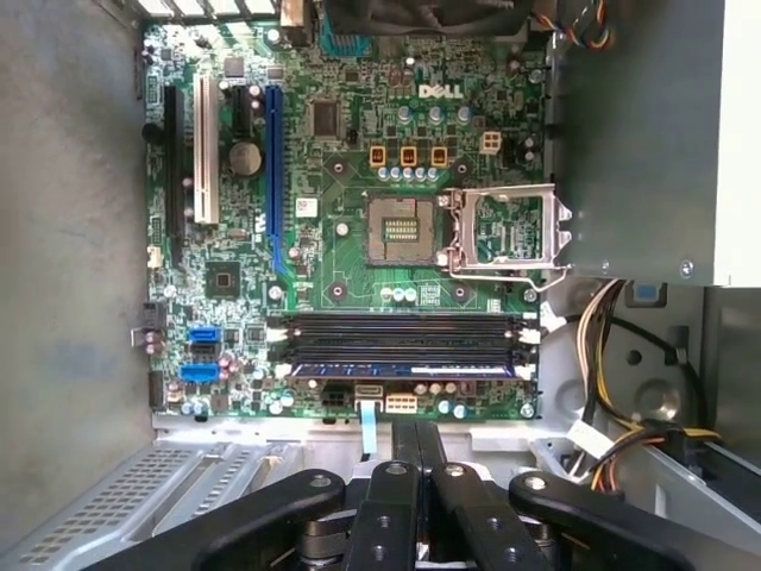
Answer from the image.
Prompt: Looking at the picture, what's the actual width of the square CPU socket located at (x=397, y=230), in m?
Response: 0.041 meters.

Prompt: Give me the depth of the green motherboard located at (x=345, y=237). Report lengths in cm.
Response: 29.1 centimeters.

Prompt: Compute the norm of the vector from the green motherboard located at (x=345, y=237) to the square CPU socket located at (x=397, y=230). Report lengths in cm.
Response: 3.3 centimeters.

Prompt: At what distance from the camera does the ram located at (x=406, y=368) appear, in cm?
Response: 27.8 centimeters.

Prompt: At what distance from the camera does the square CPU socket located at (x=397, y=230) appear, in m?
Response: 0.289 meters.

